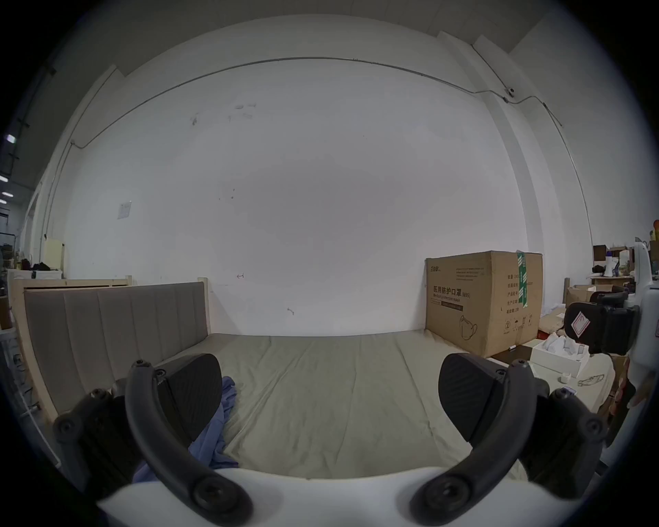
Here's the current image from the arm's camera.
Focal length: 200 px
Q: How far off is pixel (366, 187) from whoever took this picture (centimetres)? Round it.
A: 127 centimetres
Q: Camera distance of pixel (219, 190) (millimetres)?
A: 1207 millimetres
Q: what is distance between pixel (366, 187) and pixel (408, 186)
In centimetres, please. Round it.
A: 33 centimetres
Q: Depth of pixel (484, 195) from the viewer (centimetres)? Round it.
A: 134 centimetres
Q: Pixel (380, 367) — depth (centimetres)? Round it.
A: 72 centimetres
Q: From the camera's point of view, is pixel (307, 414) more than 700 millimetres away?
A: no
